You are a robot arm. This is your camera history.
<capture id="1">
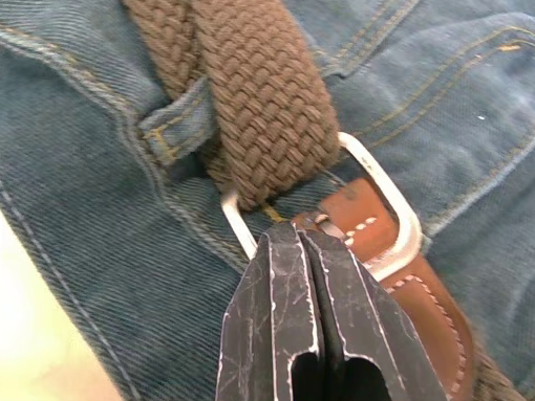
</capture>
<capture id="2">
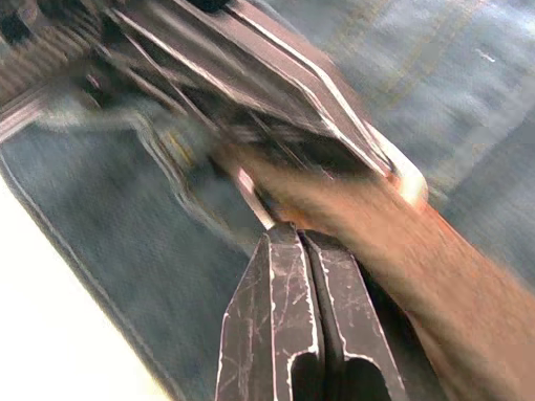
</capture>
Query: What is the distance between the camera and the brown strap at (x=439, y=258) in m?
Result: 0.082m.
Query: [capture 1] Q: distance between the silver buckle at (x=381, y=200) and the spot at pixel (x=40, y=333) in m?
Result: 0.097m.
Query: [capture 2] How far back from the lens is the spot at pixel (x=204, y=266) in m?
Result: 0.124m.
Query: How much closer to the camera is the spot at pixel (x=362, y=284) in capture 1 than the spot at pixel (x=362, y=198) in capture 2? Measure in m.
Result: 0.024m.
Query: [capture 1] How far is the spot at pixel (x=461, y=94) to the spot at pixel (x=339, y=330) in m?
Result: 0.120m.
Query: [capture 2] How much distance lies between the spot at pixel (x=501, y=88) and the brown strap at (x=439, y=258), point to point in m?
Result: 0.090m.
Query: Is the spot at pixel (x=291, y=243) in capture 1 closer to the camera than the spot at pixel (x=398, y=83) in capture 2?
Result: Yep.
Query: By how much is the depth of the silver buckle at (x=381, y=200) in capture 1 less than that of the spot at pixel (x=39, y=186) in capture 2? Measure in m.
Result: 0.037m.
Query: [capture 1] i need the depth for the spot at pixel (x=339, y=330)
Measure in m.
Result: 0.063m.
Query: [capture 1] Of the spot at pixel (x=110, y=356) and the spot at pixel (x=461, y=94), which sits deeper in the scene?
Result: The spot at pixel (x=461, y=94).
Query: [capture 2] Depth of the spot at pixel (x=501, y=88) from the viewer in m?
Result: 0.139m.
